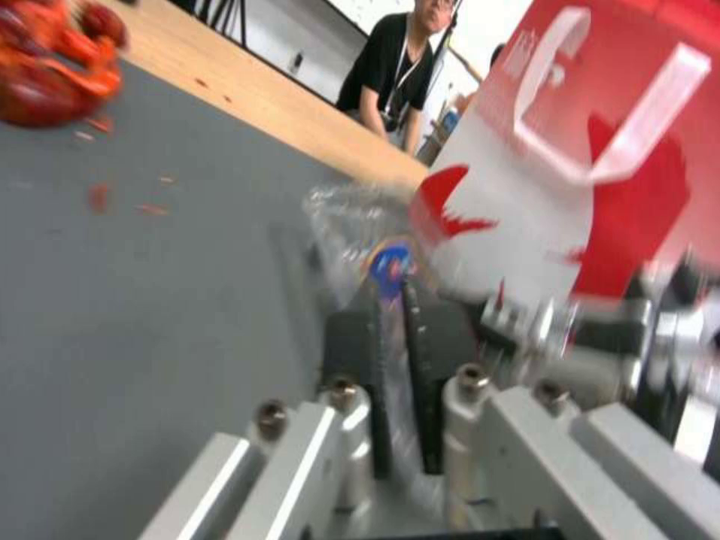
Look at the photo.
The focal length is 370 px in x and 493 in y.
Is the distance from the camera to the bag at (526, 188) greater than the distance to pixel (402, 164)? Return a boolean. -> false
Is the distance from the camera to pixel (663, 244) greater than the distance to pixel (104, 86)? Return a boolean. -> true
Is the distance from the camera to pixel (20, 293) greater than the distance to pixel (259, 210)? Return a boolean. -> false
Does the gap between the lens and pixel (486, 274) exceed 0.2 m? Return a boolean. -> true
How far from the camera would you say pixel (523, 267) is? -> 0.372 m
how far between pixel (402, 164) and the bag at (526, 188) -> 0.396 m
